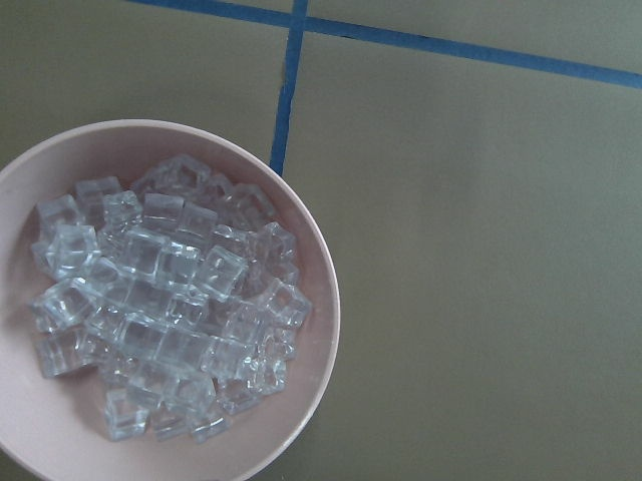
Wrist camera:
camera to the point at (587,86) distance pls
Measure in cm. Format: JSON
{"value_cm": 33.7}

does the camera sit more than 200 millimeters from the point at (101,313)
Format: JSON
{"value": true}

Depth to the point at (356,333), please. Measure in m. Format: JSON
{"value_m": 0.341}

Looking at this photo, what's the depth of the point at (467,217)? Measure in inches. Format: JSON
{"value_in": 13.3}

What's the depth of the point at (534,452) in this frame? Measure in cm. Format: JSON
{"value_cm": 35.3}

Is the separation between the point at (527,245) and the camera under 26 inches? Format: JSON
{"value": true}

